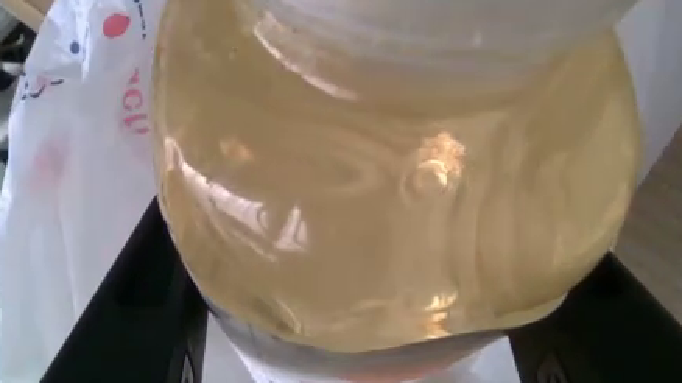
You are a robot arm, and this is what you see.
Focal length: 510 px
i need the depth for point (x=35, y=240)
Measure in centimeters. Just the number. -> 22.3
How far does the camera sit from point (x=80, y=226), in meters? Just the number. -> 0.235
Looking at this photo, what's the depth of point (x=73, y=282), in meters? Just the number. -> 0.233
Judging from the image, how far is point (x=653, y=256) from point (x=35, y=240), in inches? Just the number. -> 10.6
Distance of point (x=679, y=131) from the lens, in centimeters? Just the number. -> 23.8
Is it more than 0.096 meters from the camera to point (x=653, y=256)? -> yes
